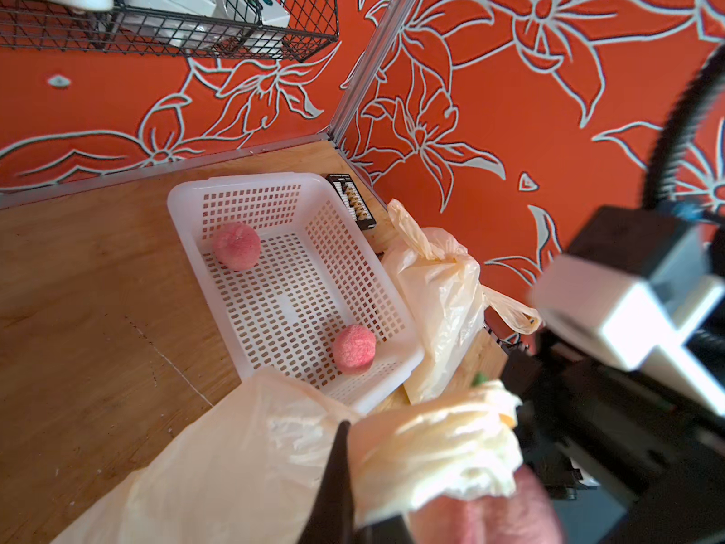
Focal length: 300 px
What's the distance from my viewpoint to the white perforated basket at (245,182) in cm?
44.4 cm.
